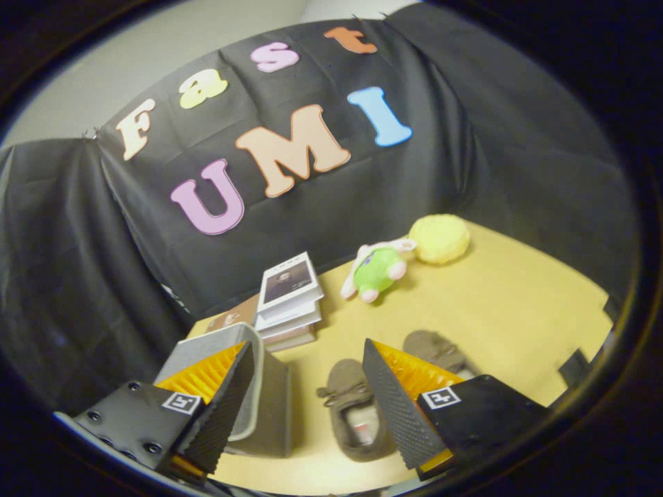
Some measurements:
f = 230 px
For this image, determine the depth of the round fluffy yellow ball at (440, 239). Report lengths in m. 0.548 metres.
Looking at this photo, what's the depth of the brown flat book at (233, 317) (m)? 0.658 metres.
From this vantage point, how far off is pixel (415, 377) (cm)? 8.8 centimetres.
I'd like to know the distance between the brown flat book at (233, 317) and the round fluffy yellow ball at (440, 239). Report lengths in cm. 67.9 centimetres.
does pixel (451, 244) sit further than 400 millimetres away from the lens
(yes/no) Yes.
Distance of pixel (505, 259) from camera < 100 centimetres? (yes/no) Yes.
